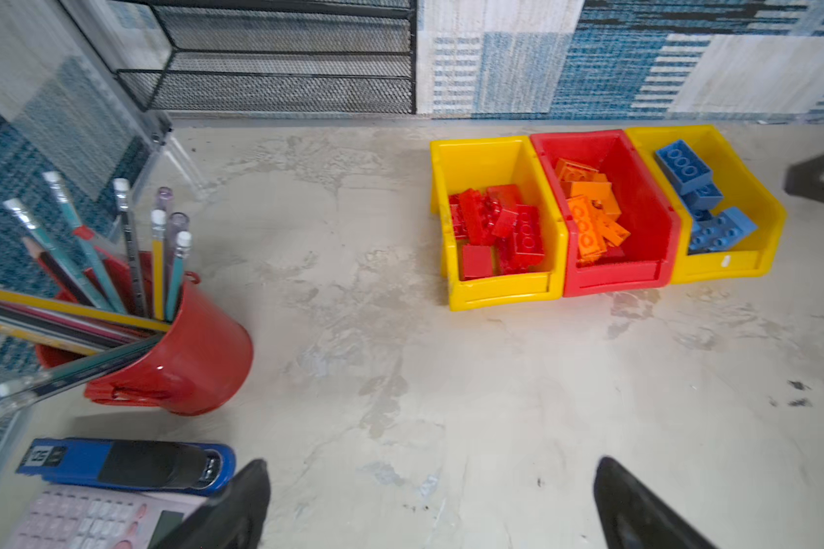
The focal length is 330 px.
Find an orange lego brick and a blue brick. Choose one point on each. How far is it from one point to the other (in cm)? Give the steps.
Orange lego brick: at (588, 239), depth ≈ 36.2 cm
Blue brick: at (705, 197), depth ≈ 39.0 cm
Offset across the image ≈ 16.2 cm
Depth offset = 39.0 - 36.2 = 2.8 cm
Distance = √(offset across the image² + depth offset²) = √(16.2² + 2.8²) = 16.4 cm
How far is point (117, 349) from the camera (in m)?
0.215
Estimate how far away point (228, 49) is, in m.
0.438
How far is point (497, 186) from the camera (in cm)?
40.6
